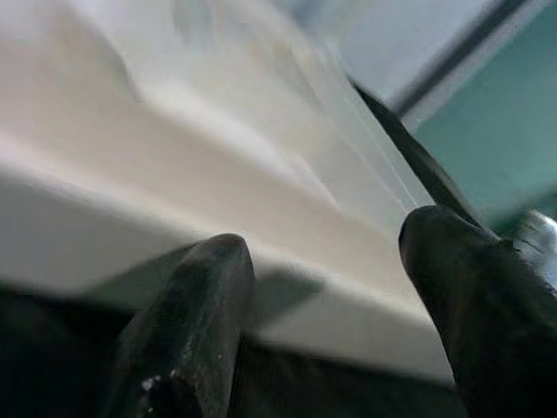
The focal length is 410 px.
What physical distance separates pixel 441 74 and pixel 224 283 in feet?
2.888

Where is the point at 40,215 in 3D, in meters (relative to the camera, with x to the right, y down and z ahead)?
(-0.052, 0.001, 0.089)

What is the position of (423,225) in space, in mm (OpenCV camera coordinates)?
(35, 4, 95)

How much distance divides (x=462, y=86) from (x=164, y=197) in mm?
900

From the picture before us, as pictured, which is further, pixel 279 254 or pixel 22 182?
pixel 279 254

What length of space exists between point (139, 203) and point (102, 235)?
0.037 ft

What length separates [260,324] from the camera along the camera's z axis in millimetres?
133

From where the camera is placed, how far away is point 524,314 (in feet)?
0.199

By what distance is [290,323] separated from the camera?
133mm

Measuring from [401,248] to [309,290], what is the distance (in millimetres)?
35

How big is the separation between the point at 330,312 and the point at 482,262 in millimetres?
71

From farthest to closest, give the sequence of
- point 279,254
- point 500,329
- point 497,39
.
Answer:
point 497,39 > point 279,254 > point 500,329

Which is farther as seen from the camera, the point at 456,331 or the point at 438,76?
the point at 438,76

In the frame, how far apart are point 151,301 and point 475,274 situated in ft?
0.187

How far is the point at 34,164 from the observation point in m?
0.084

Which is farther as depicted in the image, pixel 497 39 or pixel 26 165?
pixel 497 39

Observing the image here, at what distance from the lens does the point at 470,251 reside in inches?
3.00

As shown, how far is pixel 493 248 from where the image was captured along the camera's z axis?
0.242ft

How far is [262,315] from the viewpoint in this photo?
0.130 metres

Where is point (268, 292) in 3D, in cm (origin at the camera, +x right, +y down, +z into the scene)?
(-0.3, 2.5, 12.3)

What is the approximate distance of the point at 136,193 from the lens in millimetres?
99

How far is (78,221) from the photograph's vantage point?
3.62 inches

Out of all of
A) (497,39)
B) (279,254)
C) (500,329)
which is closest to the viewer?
(500,329)
